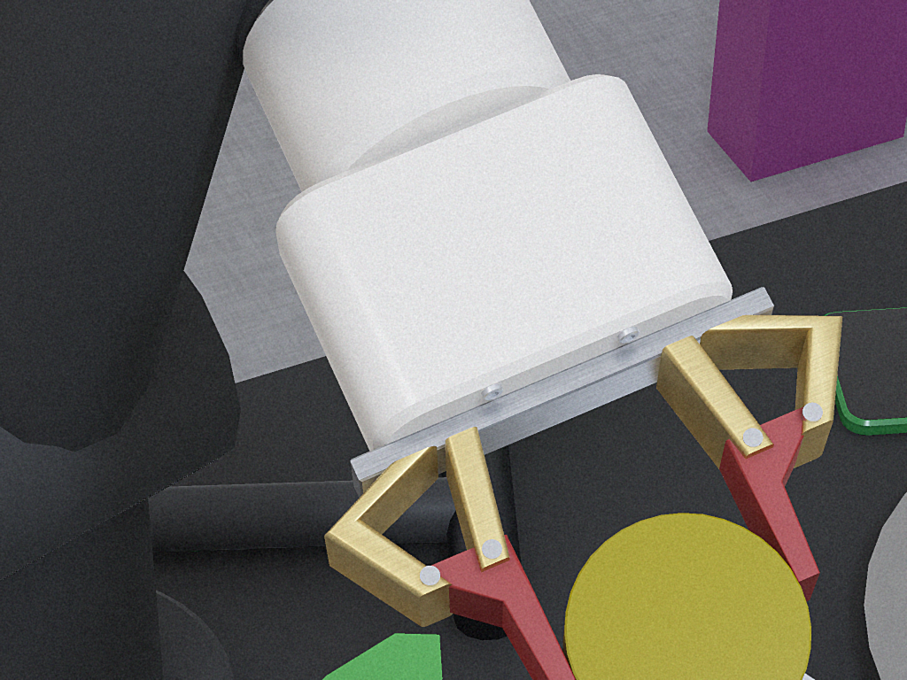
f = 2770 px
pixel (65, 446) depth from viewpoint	82.4 centimetres
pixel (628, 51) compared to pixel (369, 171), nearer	Pixel (369, 171)
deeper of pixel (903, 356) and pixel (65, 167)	Pixel (903, 356)
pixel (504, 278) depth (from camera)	63.2 centimetres
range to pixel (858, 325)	114.7 centimetres
